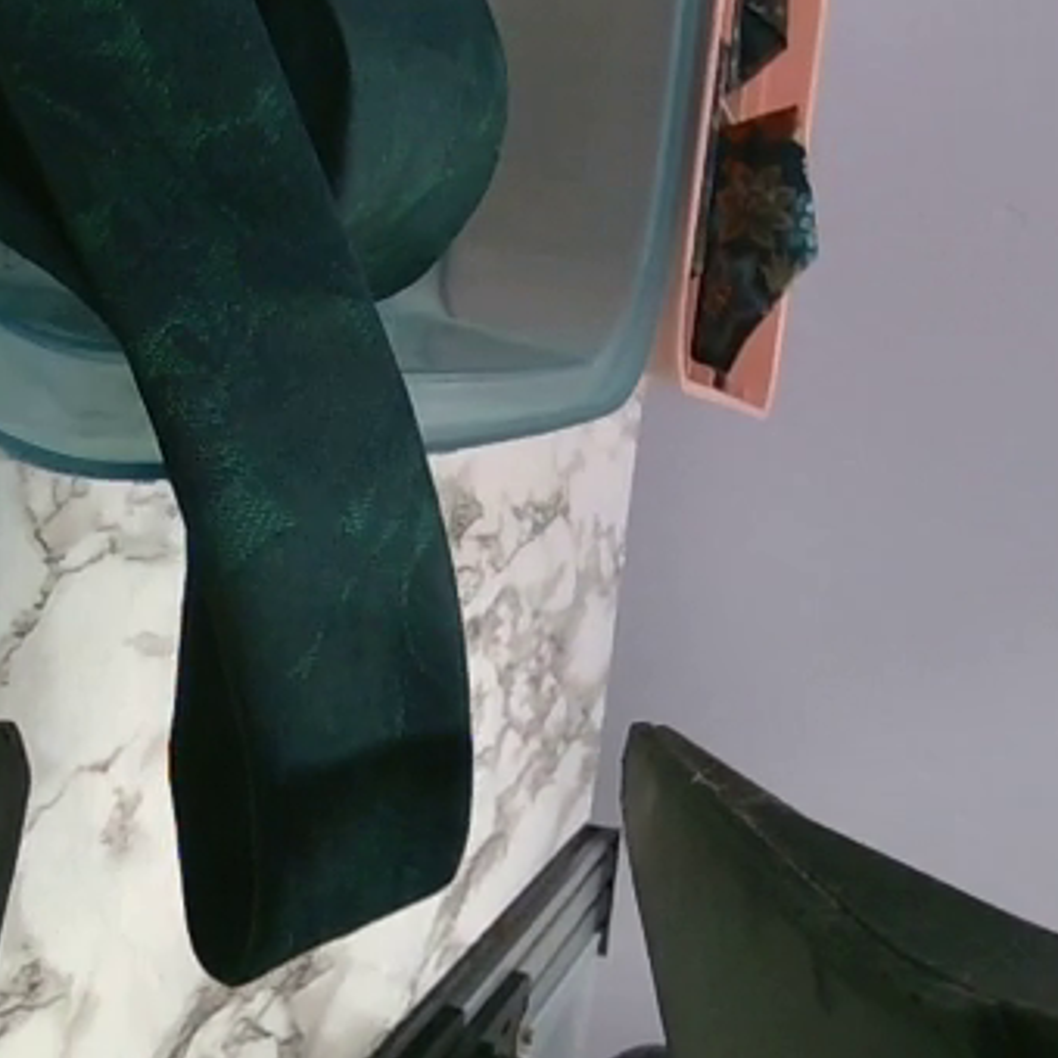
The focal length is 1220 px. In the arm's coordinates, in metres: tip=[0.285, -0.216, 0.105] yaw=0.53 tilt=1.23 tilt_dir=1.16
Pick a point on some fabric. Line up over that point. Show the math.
Fabric: at (763, 241)
Where the gripper would land: (314, 753)
Error right in the image ≈ 0.391 m
Error up in the image ≈ 0.060 m
Image right, in the arm's axes = (cos(yaw), sin(yaw)) = (cos(0.53), sin(0.53)) = (0.863, 0.506)
Image up, in the arm's axes = (-sin(yaw), cos(yaw)) = (-0.506, 0.863)
Move = error right × image right + error up × image up = 0.391 × (0.863, 0.506) + 0.060 × (-0.506, 0.863) = (0.307, 0.250) m
New position = tip + move = (0.285, -0.216) + (0.307, 0.250) = (0.592, 0.034) m
Distance to move = √(0.307² + 0.250²) = 0.396 m
Lined up before moving (within 0.02 m)? 0.396 ≥ 0.02, so no
